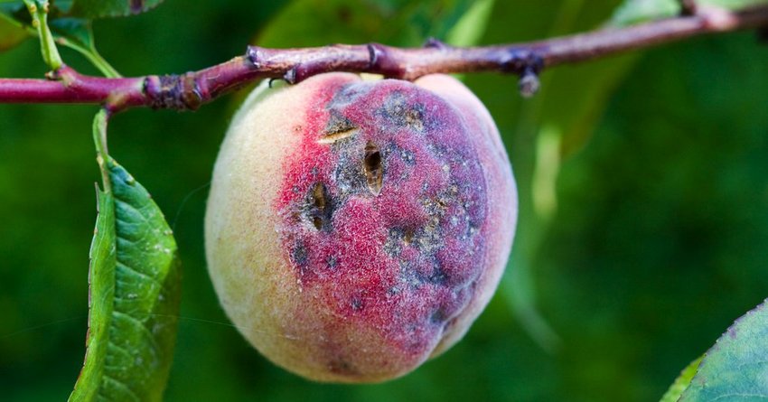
The estimated distance from the peach at pixel [360, 222] to the small hole in fruit at pixel [373, 168] is 0.012 meters.
Relative to the camera, the peach at pixel [360, 222] sits at a depth of 0.237 meters.
The depth at the small hole in fruit at pixel [373, 168] is 0.242 meters.
